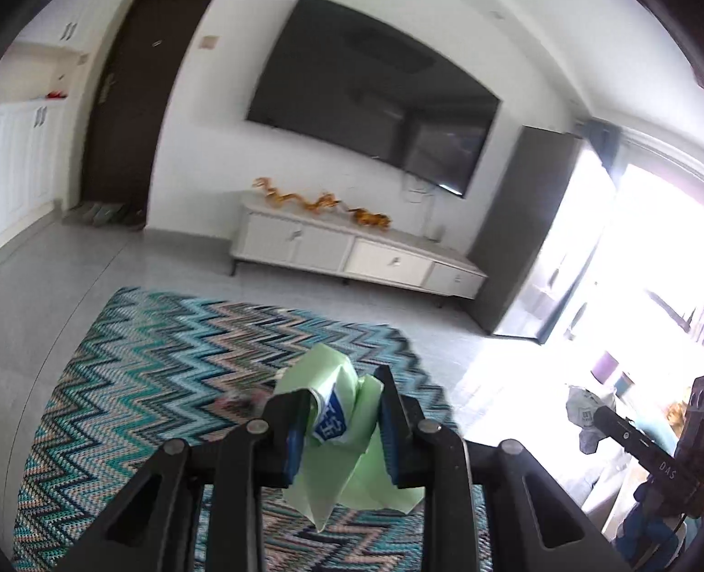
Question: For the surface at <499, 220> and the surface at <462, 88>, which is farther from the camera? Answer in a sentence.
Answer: Of the surface at <499, 220> and the surface at <462, 88>, the one with the larger depth is the surface at <499, 220>.

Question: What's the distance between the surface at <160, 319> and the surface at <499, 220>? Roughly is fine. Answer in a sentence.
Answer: The estimated distance from the surface at <499, 220> to the surface at <160, 319> is 2.3 m.

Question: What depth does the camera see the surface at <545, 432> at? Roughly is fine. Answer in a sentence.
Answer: The distance from the camera to the surface at <545, 432> comes out to 1.2 m.

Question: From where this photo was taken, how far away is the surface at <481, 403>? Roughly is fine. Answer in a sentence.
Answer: From the viewpoint of this photo, the surface at <481, 403> is 1.2 m away.

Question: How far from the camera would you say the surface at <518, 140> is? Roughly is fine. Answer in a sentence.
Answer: The camera is separated from the surface at <518, 140> by 1.8 m.

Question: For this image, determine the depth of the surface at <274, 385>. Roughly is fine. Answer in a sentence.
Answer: Judging by eye, the surface at <274, 385> is 0.4 m from the camera.

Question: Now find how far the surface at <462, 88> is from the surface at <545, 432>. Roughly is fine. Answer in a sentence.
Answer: The vector from the surface at <545, 432> to the surface at <462, 88> has a length of 2.2 m.

